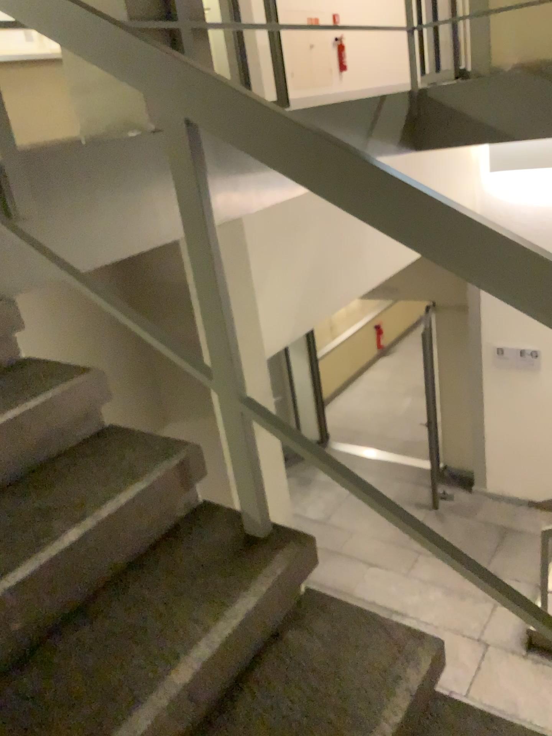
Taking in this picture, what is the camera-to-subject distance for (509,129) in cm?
341

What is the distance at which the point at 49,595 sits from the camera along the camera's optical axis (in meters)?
1.15

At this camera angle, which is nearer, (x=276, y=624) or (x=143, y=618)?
(x=143, y=618)

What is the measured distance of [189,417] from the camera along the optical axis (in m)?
2.58

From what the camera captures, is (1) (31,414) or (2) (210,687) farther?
(1) (31,414)

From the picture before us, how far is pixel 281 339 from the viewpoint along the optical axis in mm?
3227

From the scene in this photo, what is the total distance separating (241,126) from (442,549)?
2.58ft

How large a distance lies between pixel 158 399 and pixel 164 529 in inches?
48.2

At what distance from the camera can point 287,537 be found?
4.50 feet

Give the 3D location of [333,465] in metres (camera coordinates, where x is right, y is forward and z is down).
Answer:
(0.11, 1.17, 0.20)

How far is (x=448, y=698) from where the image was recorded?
1.28m

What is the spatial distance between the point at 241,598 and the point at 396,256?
335 cm

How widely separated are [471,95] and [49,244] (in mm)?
2906

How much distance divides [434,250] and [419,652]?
822 millimetres

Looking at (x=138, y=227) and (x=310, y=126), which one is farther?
(x=138, y=227)

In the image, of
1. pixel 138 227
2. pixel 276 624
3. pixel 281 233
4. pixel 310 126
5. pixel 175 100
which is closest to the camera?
pixel 310 126

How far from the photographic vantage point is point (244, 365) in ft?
8.86

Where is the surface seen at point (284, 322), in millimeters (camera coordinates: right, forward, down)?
(52, 3236, -199)

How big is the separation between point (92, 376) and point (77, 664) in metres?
0.71

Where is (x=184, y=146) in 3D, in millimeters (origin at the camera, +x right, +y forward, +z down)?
(-163, 1113, -385)

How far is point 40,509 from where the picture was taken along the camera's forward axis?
128 cm

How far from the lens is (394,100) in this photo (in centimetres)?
347

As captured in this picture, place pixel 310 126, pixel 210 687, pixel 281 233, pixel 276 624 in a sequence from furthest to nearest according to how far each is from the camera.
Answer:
pixel 281 233
pixel 276 624
pixel 210 687
pixel 310 126
